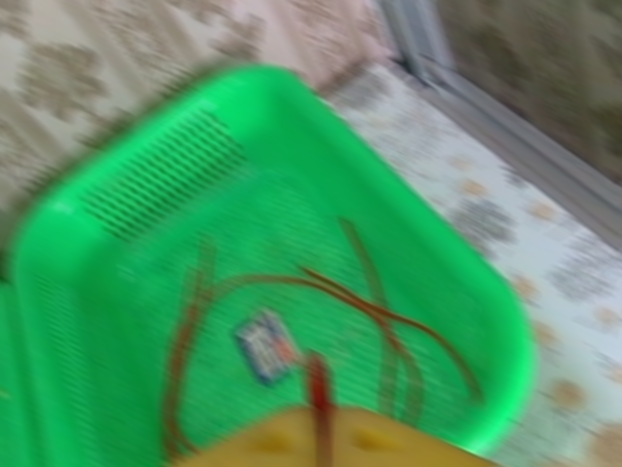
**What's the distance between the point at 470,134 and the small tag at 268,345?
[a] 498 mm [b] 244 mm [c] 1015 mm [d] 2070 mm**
[b] 244 mm

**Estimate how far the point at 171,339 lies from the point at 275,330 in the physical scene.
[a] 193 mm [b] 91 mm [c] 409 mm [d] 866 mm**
[b] 91 mm

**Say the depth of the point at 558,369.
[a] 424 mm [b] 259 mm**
[a] 424 mm

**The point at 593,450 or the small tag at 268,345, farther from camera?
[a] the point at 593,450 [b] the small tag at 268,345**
[b] the small tag at 268,345

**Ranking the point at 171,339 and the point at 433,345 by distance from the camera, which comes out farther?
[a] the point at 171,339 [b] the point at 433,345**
[a] the point at 171,339

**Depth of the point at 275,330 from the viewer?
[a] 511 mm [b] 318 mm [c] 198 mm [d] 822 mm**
[a] 511 mm

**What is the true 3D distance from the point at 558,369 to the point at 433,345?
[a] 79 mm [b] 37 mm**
[a] 79 mm

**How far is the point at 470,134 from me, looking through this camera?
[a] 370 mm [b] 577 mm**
[b] 577 mm

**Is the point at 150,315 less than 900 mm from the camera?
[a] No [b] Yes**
[b] Yes

